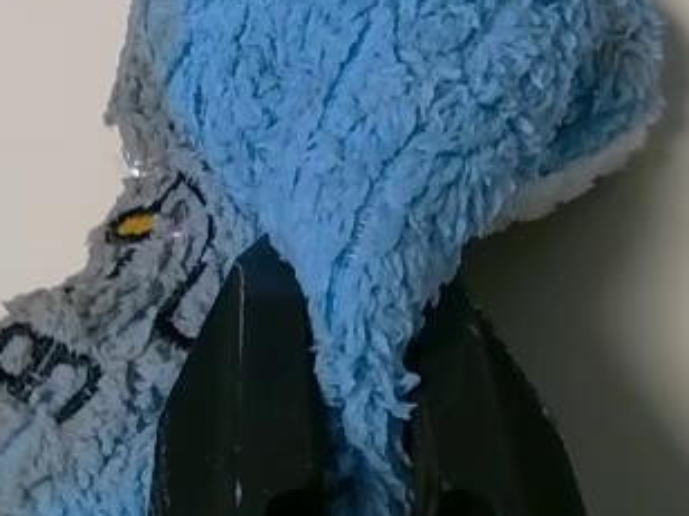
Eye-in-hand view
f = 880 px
Prompt: Camera-to-small yellow stain @ (x=137, y=226) range? I need it in cm. A rough figure will do. Use a full sentence.
Response: Measured from the camera, the small yellow stain @ (x=137, y=226) is 13 centimetres away.

Prompt: Which of these two is further from the camera: pixel (x=499, y=48), pixel (x=652, y=150)? Use a full sentence.
Response: Seen from the camera, of pixel (x=499, y=48) and pixel (x=652, y=150) the further one is pixel (x=652, y=150).

Prompt: Camera distance of the rag @ (x=345, y=70)? I need it in cm. A rough figure will do. Use a full sentence.
Response: In camera coordinates, the rag @ (x=345, y=70) has a depth of 10 centimetres.

Prompt: At what distance from the camera does pixel (x=88, y=128) appear? I need it in cm. A rough figure will do. Use a full sentence.
Response: Pixel (x=88, y=128) sits 18 centimetres from the camera.

Prompt: What's the distance from my viewpoint to pixel (x=86, y=445)? I need it in cm. A rough figure will do. Use a full sentence.
Response: Measured from the camera, pixel (x=86, y=445) is 11 centimetres away.

